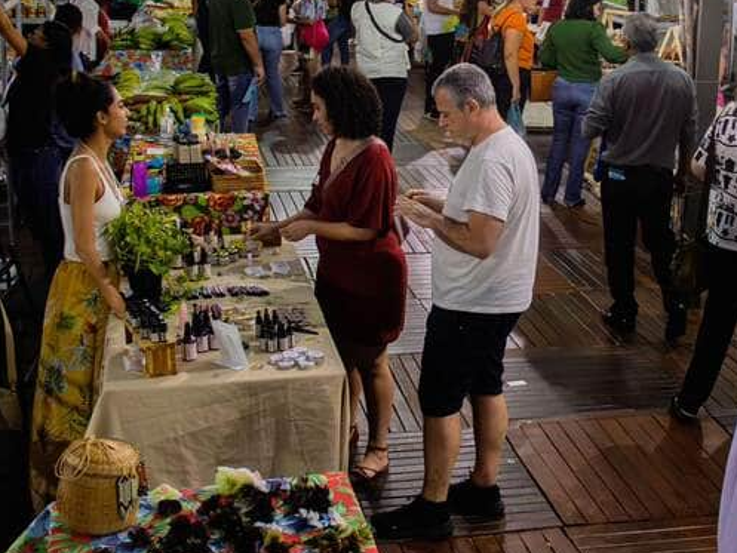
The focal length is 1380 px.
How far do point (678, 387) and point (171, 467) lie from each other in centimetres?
284

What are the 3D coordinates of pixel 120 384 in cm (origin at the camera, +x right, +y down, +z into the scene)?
(-70, 31, 406)

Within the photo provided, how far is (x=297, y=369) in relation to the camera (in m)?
4.16

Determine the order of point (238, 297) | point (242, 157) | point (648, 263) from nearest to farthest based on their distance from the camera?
point (238, 297) → point (242, 157) → point (648, 263)

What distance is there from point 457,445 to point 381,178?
929 mm

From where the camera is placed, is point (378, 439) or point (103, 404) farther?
point (378, 439)

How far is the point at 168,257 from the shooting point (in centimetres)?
451

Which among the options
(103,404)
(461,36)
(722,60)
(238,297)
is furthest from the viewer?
(461,36)

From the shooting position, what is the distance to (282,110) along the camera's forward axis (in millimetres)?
13022

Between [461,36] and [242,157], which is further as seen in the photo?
[461,36]

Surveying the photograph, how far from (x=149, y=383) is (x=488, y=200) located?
1.13 m

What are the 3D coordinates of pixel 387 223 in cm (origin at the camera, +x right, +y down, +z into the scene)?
(7, -18, 472)

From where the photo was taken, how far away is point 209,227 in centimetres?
550

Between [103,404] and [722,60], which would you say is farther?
[722,60]

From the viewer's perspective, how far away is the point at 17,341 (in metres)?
6.88

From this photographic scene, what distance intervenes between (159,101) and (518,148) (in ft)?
13.6

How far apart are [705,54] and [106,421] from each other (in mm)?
5458

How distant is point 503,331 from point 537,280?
3.23 m

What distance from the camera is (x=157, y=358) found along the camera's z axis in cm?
408

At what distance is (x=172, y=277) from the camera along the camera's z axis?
499 centimetres

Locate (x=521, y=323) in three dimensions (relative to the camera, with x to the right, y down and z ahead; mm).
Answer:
(783, 244, 7080)

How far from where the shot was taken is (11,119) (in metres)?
6.96

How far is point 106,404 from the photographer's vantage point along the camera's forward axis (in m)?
4.02
